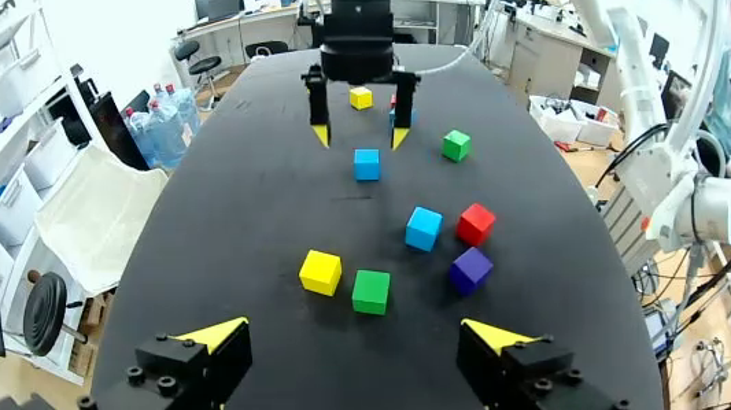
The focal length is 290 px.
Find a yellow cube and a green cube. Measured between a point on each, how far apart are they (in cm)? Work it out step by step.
Yellow cube: at (320, 273), depth ≈ 26.0 cm
Green cube: at (372, 284), depth ≈ 25.0 cm
Difference across the image ≈ 4.8 cm
Depth difference = 26.0 - 25.0 = 1.0 cm
Total distance = √(difference across the image² + depth difference²) = √(4.8² + 1.0²) = 4.9 cm
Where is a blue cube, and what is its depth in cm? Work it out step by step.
Pixel: (424, 226)
Edges: (415, 248), (429, 210)
Size in the image = √((429 - 415)² + (248 - 210)²) = 40 px
Actual size ≈ 4.2 cm
Distance from the camera = focal length × actual size / size in the image = 290 × 4.2 / 40 = 30.4 cm
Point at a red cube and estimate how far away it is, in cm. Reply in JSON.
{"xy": [475, 222], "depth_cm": 28.6}
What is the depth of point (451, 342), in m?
0.24
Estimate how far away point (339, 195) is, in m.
0.37
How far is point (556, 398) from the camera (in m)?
0.05
